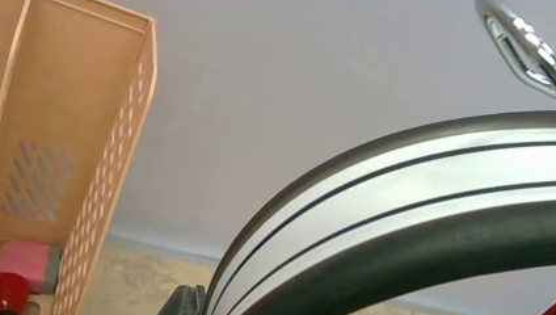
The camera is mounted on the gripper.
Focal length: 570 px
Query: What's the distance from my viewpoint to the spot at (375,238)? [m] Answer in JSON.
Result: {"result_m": 0.075}
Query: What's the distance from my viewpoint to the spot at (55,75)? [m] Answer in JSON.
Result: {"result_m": 0.407}
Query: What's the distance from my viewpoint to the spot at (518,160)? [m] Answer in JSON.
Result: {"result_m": 0.079}
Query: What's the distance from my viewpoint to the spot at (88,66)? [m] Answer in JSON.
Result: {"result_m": 0.407}
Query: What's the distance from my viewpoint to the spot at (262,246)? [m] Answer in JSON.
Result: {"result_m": 0.090}
